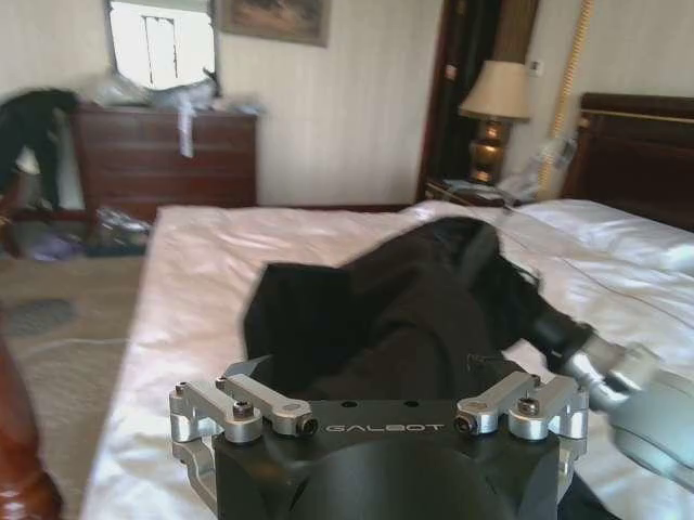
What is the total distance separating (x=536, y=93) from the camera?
2653mm

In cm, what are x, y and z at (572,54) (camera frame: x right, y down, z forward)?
(125.7, -119.1, 238.9)

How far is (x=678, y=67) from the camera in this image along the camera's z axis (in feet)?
6.183

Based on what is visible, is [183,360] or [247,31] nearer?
[183,360]

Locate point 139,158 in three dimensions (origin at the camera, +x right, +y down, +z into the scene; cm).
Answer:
(-140.8, -72.1, 285.8)

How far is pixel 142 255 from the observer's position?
2786 millimetres

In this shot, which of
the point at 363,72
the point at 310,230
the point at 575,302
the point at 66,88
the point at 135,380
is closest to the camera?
the point at 135,380

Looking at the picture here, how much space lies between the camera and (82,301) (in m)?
2.202

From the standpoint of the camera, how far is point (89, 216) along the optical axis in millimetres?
2882

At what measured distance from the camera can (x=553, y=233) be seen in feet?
5.575

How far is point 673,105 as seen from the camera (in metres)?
1.840

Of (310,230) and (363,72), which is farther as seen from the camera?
(363,72)

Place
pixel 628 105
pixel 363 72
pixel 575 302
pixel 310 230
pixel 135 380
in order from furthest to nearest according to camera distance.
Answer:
pixel 363 72 → pixel 628 105 → pixel 310 230 → pixel 575 302 → pixel 135 380

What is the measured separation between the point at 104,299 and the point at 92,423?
930mm

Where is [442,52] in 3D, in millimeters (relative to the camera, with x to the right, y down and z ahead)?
(807, -1833, 3650)

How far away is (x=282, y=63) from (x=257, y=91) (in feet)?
0.970

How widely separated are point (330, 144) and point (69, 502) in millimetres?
3152

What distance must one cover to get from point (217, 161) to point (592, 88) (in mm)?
2378

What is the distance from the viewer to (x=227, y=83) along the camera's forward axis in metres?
3.296

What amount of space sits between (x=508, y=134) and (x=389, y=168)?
132.3 cm

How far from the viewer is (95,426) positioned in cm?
146.3

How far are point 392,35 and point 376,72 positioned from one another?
0.313 meters
